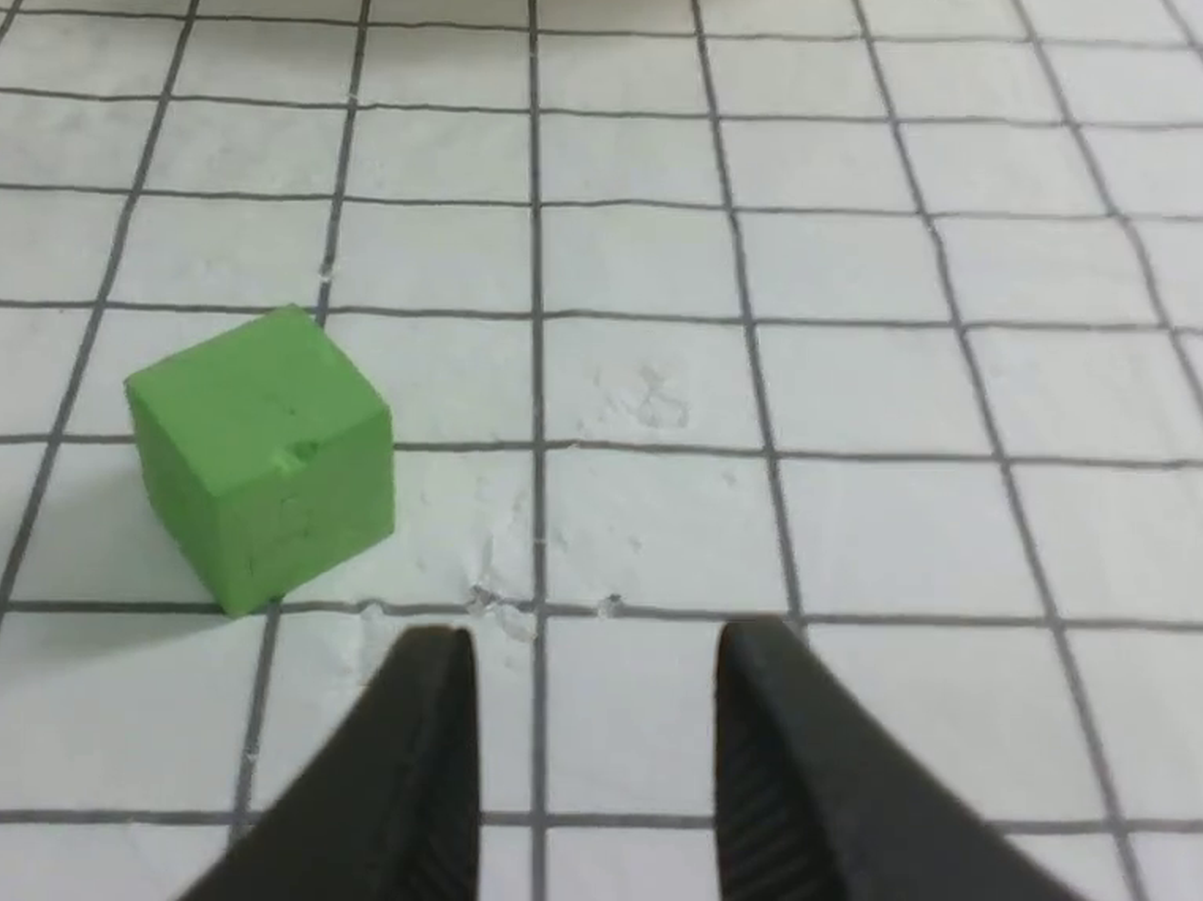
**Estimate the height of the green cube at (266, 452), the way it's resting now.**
37 millimeters

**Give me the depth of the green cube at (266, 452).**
243 millimeters

